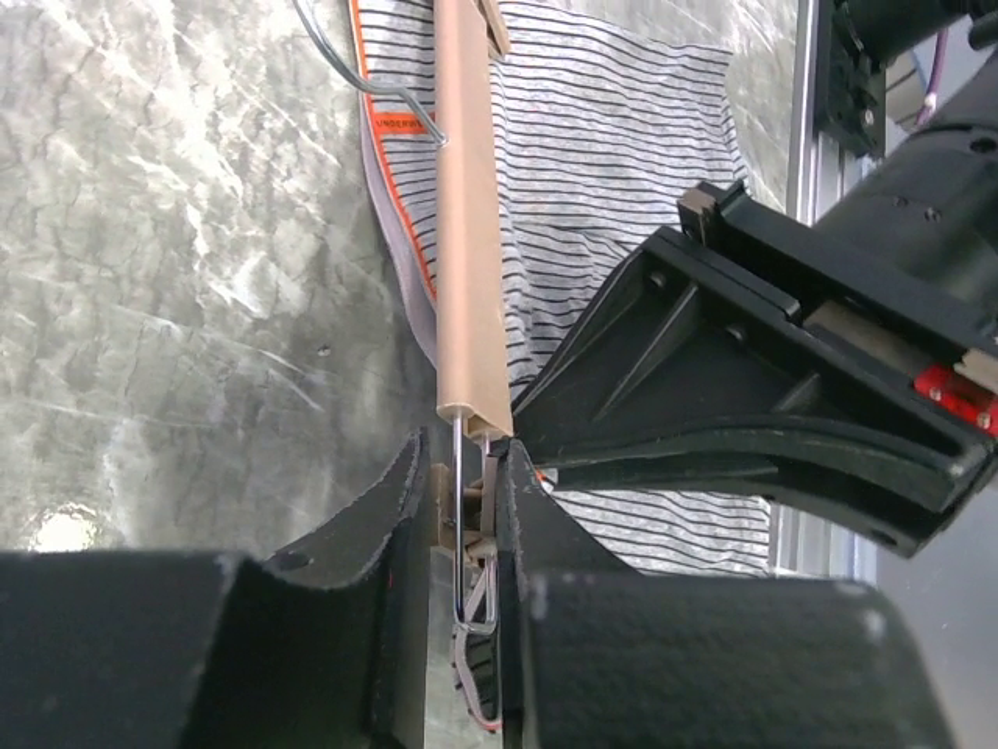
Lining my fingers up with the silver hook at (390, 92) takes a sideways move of 4 centimeters to the left.
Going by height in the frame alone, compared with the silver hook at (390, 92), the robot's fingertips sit lower.
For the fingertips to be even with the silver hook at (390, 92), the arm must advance 18 centimeters.
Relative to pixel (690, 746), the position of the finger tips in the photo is higher.
